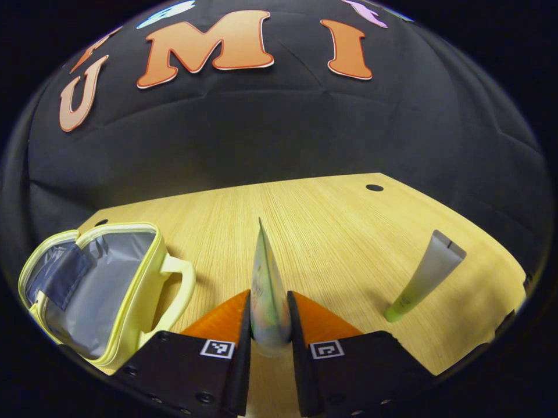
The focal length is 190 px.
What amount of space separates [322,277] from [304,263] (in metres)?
0.039

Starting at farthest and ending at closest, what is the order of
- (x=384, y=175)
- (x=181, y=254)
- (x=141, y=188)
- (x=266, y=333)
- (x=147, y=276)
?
(x=384, y=175) → (x=141, y=188) → (x=181, y=254) → (x=147, y=276) → (x=266, y=333)

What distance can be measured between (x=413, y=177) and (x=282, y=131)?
58.8 cm

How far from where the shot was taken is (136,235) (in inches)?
10.03

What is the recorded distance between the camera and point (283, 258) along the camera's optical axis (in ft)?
0.892

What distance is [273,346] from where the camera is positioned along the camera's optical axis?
78 millimetres

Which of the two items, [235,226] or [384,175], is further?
[384,175]

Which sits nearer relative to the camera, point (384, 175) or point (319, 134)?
point (319, 134)

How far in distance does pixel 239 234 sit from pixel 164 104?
443 mm

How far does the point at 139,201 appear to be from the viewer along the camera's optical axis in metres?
0.522

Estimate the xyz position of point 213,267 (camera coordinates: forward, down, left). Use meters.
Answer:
(0.259, 0.102, 0.099)

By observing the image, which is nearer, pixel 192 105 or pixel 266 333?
pixel 266 333

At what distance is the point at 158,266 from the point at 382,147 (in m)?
0.733

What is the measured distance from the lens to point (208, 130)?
17.44 inches

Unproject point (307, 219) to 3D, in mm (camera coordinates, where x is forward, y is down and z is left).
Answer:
(376, 23, -59)

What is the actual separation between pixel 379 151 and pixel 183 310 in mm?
725

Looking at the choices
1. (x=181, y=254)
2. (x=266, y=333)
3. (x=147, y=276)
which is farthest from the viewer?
(x=181, y=254)

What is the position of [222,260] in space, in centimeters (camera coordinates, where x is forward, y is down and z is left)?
(27.5, 9.3, 8.9)

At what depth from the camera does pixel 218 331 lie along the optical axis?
7.5cm

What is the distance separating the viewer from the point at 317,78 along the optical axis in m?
0.391

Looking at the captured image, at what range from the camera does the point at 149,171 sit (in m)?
0.471

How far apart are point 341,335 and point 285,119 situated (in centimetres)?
53.2

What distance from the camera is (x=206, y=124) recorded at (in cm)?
42.8
